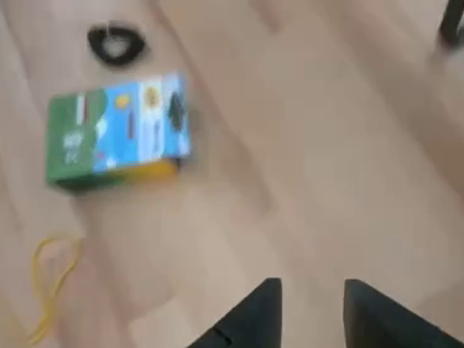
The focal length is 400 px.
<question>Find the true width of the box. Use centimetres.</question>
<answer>7.7</answer>
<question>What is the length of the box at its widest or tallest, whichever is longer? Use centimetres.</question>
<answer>11.2</answer>
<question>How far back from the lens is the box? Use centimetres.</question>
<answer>29.8</answer>
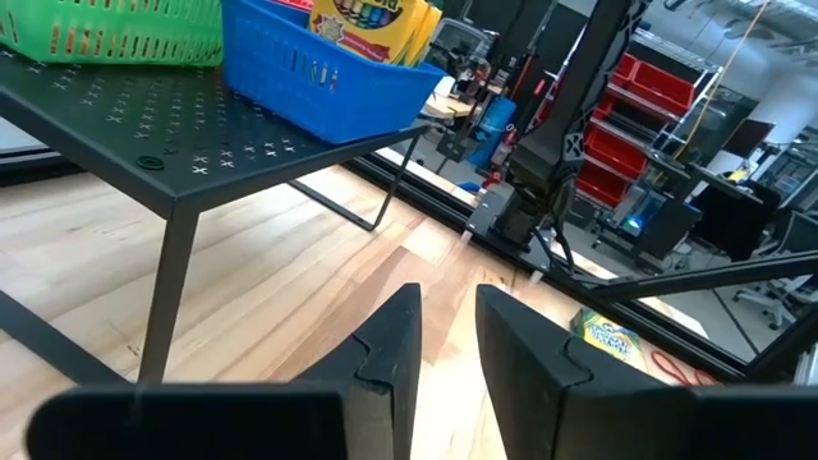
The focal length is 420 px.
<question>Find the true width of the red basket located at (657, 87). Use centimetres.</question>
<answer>26.5</answer>
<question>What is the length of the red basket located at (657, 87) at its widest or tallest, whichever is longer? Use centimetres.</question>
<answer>52.0</answer>
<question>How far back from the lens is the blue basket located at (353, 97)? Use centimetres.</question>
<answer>23.8</answer>
